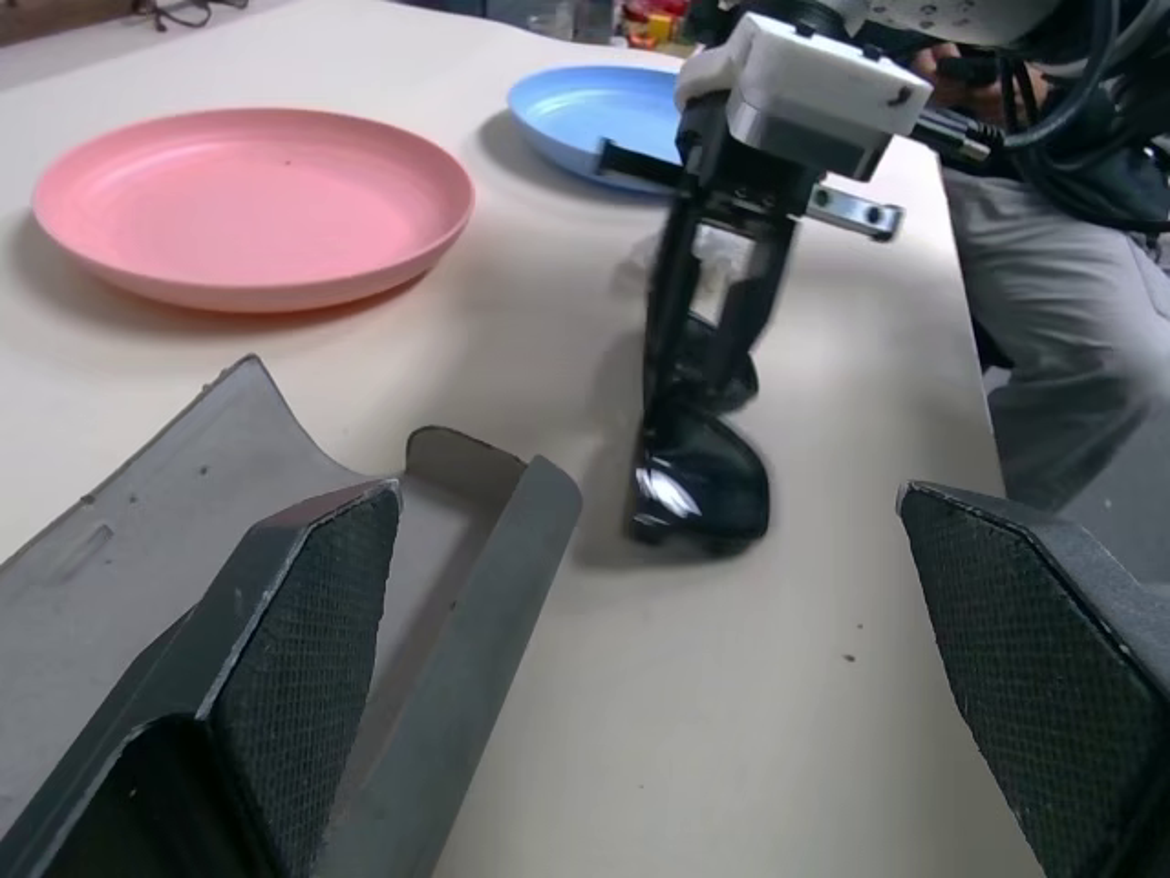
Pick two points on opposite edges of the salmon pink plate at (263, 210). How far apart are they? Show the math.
Physical span ≈ 19.0 cm
Opposite edges: (35, 210), (470, 210)
Span in the image = 470 - 35 = 435 px
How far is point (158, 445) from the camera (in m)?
0.190
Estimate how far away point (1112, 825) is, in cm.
6.1
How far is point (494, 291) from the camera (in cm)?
33.1
